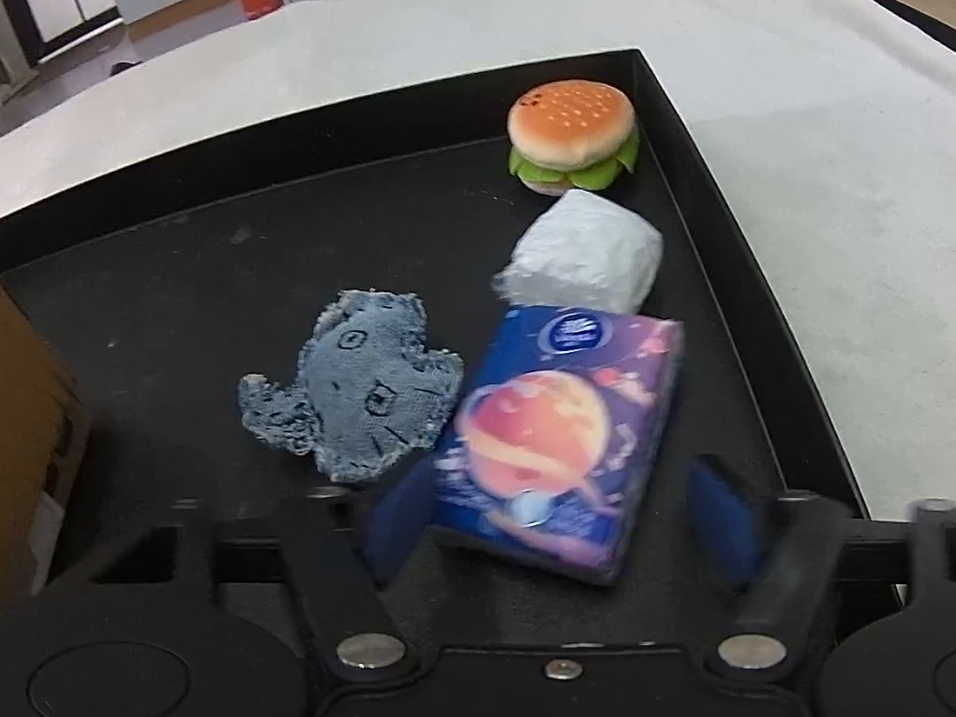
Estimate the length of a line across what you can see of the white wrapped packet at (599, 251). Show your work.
Actual span: about 4.4 cm
Edges: (516, 244), (662, 257)
Apparent span = sqrt((662 - 516)^2 + (257 - 244)^2) = 147 px
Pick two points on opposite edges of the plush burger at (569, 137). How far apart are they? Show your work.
Actual span: about 4.7 cm
Edges: (510, 144), (639, 129)
Apparent span = sqrt((639 - 510)^2 + (144 - 129)^2) = 130 px
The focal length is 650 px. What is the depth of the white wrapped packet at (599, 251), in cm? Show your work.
Depth = focal length * actual span / apparent span = 650 * 4.4 / 147 = 19.5 cm
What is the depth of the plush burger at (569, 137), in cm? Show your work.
Depth = focal length * actual span / apparent span = 650 * 4.7 / 130 = 23.5 cm
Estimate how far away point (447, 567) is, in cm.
14.9
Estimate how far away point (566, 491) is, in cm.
13.9
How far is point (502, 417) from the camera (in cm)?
15.0
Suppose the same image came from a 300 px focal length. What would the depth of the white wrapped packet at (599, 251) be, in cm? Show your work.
Depth = focal length * actual span / apparent span = 300 * 4.4 / 147 = 9.0 cm
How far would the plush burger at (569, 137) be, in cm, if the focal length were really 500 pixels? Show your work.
Depth = focal length * actual span / apparent span = 500 * 4.7 / 130 = 18.1 cm
